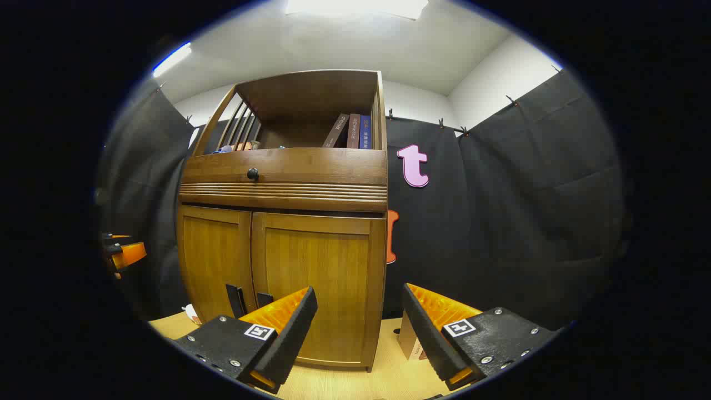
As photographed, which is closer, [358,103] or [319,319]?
[319,319]

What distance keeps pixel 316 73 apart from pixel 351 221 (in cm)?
59.3

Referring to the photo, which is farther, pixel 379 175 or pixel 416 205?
pixel 416 205

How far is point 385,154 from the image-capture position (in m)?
0.372

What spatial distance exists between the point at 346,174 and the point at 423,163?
0.787 meters

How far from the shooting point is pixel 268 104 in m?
0.609

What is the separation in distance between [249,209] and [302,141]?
53.5cm

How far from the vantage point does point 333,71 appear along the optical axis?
0.452 metres

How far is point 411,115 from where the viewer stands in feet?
5.044

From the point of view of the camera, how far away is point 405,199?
906mm

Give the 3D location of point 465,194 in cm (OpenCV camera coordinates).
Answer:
(64.2, -6.7, 90.4)

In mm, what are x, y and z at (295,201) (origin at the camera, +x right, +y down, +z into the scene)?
(-120, -5, 332)

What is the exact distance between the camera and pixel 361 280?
0.320 meters

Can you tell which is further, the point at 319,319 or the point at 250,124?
the point at 250,124

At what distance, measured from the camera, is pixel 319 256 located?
1.055 feet

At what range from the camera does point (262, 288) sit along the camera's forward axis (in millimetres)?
300

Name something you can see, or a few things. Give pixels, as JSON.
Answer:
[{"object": "small box", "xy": [408, 339]}]

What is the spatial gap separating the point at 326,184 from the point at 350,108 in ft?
1.710
